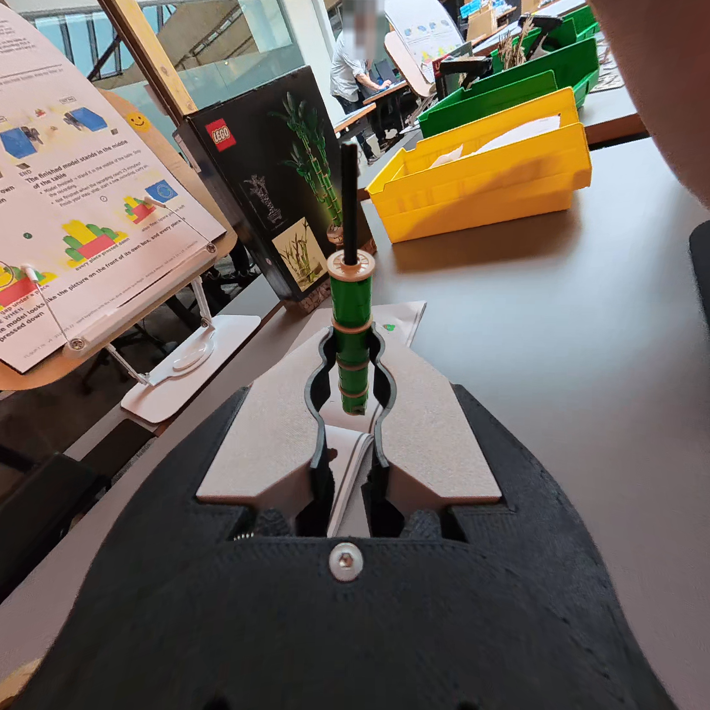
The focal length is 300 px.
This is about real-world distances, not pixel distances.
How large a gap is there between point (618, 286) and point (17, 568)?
0.660 meters

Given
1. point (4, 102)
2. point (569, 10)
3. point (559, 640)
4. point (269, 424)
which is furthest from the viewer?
point (569, 10)

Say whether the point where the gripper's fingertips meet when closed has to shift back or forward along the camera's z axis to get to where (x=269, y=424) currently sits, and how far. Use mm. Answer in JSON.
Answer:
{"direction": "back", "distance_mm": 71}

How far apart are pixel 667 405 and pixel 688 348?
5.8 centimetres

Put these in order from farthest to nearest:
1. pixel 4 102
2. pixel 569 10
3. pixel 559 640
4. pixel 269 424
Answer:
pixel 569 10 → pixel 4 102 → pixel 269 424 → pixel 559 640

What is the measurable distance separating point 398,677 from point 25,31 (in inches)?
24.44

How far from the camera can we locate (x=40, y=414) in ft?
7.995

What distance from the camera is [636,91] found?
0.114 metres

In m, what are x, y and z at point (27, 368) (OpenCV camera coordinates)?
(-0.318, 0.013, 0.289)

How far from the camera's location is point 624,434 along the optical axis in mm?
194

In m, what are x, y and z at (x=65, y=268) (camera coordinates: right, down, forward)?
(-0.313, -0.093, 0.322)

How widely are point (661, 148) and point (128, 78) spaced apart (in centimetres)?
502.5

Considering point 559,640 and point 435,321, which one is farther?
point 435,321

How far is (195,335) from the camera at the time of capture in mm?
564

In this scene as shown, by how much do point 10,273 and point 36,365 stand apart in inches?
3.74

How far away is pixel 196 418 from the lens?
379mm

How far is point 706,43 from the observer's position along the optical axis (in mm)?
93

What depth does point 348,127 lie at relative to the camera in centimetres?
265.9

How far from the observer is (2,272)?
11.57 inches

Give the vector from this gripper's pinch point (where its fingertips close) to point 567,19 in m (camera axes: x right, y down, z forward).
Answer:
(0.688, -1.071, 0.812)

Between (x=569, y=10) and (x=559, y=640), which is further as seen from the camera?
(x=569, y=10)

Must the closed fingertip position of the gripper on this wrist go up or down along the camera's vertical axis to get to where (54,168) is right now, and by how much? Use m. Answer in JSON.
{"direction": "up", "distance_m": 0.191}

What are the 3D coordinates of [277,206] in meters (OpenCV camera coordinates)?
(-0.103, -0.196, 0.393)

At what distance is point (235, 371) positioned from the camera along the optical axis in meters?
0.428

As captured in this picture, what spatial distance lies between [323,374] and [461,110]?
76.2 centimetres

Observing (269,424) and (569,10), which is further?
(569,10)

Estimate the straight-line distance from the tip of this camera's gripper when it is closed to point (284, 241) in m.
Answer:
0.311
